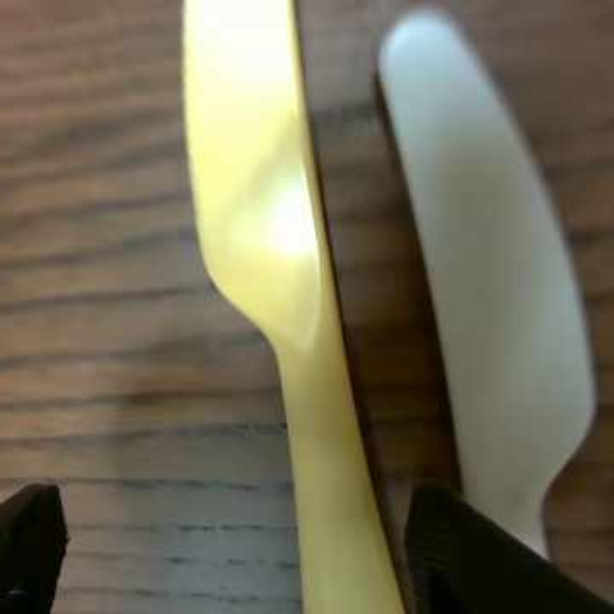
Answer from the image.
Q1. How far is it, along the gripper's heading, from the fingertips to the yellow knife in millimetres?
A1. 27

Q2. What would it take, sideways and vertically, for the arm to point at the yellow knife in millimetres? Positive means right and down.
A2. +4, -57

